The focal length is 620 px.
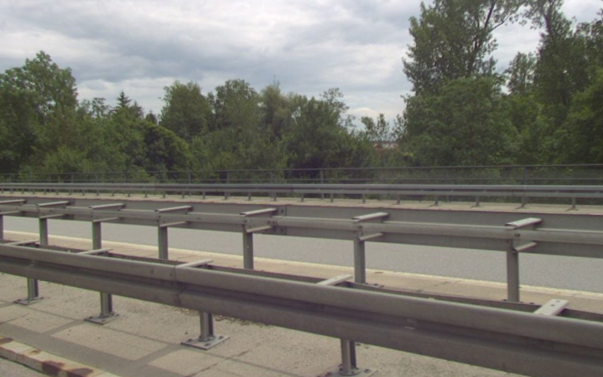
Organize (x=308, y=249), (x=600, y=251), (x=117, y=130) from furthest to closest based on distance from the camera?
(x=117, y=130)
(x=308, y=249)
(x=600, y=251)

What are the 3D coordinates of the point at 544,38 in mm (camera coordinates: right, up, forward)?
(20986, 12640, 53909)

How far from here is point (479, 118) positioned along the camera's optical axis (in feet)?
118

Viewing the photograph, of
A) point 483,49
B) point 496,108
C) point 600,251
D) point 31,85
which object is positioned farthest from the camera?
point 31,85

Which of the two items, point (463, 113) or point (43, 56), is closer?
point (463, 113)

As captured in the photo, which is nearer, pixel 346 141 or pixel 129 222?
pixel 129 222

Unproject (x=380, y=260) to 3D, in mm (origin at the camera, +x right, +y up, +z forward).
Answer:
(974, -869, 7725)

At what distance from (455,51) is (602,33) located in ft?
45.1

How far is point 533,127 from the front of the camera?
1710 inches

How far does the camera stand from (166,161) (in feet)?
248

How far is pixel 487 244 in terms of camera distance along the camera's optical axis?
5046mm

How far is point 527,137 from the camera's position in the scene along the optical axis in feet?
119

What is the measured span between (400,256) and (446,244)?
273cm

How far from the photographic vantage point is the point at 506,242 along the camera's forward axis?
4.98 metres

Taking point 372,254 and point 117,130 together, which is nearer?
point 372,254

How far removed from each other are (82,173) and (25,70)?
25.6m

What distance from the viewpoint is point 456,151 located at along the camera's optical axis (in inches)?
1398

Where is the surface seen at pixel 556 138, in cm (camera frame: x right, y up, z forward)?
(1746, 331, 4293)

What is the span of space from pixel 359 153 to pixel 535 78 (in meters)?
24.4

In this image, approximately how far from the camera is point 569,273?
6588mm

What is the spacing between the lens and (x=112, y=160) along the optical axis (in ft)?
179

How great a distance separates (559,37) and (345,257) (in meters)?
53.9

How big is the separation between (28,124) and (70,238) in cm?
6161
